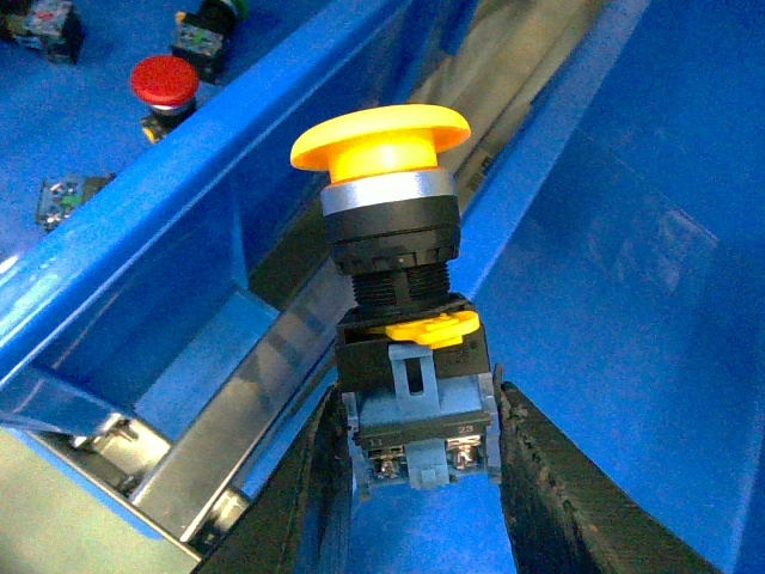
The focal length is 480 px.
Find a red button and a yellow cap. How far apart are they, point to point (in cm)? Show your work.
Red button: pixel (163, 80), depth ≈ 29.0 cm
Yellow cap: pixel (395, 138), depth ≈ 8.6 cm
Offset across the image ≈ 17.1 cm
Depth offset = 29.0 − 8.6 = 20.4 cm
Distance = √(offset across the image² + depth offset²) = √(17.1² + 20.4²) = 26.6 cm
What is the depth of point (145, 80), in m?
0.288
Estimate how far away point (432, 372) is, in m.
0.089
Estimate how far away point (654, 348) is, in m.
0.396
